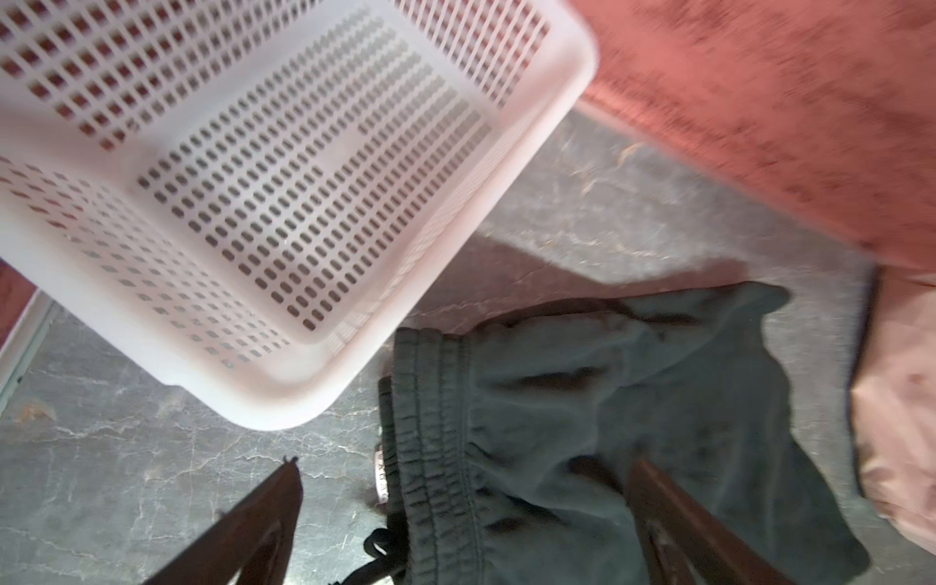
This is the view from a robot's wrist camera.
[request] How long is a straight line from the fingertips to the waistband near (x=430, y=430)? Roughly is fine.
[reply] 128 millimeters.
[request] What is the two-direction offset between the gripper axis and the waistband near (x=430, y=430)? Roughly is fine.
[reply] Left by 20 millimeters and down by 85 millimeters.
